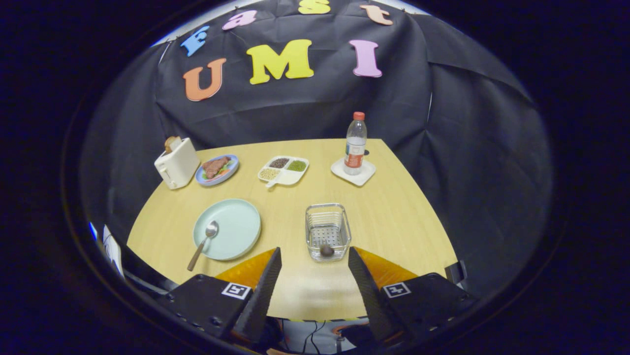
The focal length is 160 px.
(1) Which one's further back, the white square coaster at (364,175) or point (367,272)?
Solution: The white square coaster at (364,175).
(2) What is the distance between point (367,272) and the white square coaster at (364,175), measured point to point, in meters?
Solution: 0.445 meters.
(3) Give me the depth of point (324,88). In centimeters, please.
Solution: 76.1 centimeters.
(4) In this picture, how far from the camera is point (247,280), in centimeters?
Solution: 7.5 centimeters.
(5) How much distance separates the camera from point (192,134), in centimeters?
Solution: 81.3 centimeters.
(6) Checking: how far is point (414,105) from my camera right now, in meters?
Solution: 0.765 meters.
